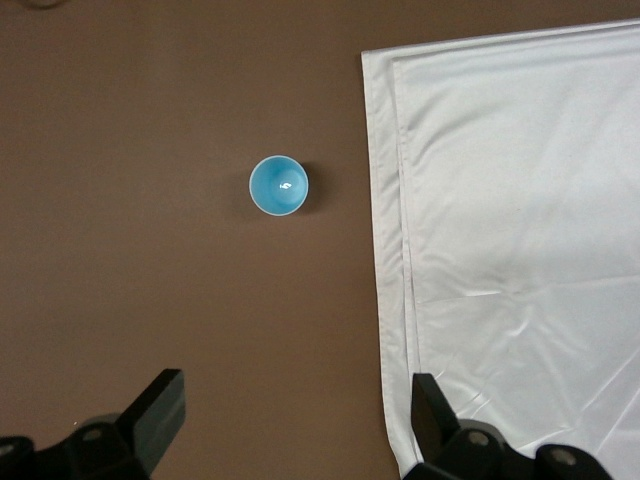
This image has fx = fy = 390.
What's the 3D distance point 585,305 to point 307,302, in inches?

16.3 inches

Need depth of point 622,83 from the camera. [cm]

53.1 centimeters

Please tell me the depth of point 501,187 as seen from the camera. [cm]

55.8 centimeters

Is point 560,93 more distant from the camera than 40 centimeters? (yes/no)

yes

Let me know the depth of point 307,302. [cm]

59.8 centimeters

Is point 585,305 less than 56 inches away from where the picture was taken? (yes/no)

yes

